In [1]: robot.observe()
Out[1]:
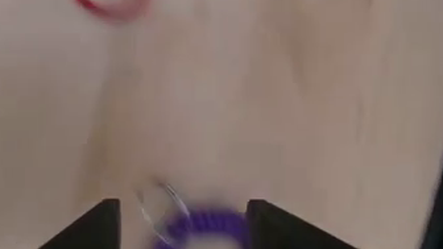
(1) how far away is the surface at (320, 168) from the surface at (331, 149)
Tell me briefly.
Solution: Looks like 0.8 cm.
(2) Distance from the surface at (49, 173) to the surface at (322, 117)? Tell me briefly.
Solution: Close to 10.1 cm.
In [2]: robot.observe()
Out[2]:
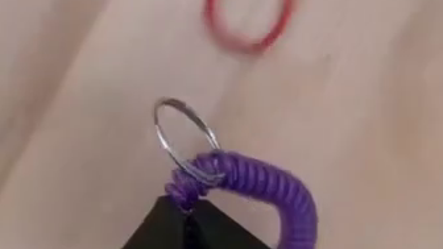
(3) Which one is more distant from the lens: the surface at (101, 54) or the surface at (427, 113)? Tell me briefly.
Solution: The surface at (427, 113), I'd say.
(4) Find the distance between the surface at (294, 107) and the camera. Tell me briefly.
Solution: Somewhere near 14.4 cm.
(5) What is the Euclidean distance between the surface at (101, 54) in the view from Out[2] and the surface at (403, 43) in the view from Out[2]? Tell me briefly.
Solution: Around 10.1 cm, point to point.
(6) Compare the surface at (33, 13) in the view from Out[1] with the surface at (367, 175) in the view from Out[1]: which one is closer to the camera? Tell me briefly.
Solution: The surface at (33, 13) in the view from Out[1].
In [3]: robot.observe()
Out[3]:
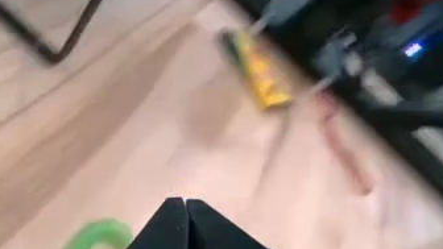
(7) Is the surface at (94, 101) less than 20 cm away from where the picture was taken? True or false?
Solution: false
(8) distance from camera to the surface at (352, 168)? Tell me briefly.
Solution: 48.6 cm, roughly.
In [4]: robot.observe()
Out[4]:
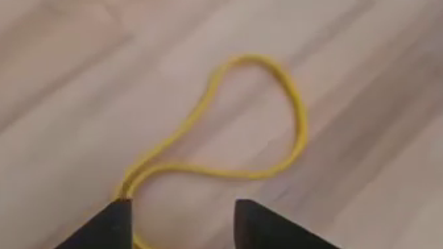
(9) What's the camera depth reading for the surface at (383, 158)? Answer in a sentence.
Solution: It's 16.5 cm away.
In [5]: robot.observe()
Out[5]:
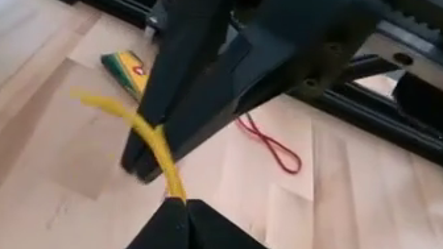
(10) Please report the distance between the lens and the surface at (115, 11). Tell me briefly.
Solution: Close to 51.0 cm.
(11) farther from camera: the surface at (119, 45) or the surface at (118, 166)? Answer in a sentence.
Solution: The farther one is the surface at (119, 45).
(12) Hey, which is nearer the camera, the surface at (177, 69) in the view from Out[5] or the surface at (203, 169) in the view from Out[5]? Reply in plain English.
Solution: Looks like the surface at (177, 69) in the view from Out[5].
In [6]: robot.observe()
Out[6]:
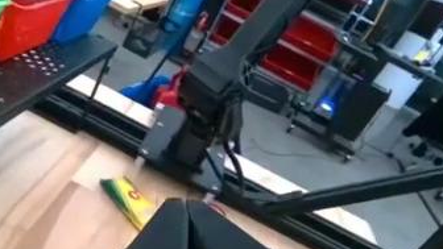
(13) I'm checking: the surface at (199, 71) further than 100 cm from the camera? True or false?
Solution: false
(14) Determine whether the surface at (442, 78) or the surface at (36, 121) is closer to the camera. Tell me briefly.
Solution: Closer: the surface at (36, 121)
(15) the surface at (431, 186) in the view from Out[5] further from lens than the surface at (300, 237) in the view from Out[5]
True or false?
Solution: true
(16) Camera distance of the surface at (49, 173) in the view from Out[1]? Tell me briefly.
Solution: Maybe 12.4 cm.
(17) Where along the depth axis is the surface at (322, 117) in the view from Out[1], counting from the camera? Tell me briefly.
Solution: 16.7 cm, roughly.
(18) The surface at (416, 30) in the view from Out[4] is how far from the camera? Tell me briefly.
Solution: 18.1 cm, roughly.
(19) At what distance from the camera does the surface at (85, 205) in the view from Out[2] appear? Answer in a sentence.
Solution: I'd say 12.2 cm.
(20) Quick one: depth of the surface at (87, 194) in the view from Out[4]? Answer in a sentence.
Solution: It's 12.4 cm away.
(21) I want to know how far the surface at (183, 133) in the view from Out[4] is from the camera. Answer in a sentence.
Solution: I'd estimate 13.9 cm.
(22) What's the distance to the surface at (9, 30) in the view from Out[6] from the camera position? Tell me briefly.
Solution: About 31.8 cm.
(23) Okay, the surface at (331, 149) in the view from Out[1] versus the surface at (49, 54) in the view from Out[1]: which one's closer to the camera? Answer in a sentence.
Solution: The surface at (49, 54) in the view from Out[1] is in front.
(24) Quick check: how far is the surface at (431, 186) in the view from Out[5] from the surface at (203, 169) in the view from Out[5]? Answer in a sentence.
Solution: It comes to 30.0 cm.
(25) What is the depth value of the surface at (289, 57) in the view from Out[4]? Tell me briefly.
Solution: Roughly 15.9 cm from the viewpoint.
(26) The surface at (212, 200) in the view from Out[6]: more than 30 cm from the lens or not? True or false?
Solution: true
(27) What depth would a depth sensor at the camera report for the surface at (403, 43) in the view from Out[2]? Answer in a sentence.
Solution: Its depth is about 15.7 cm.
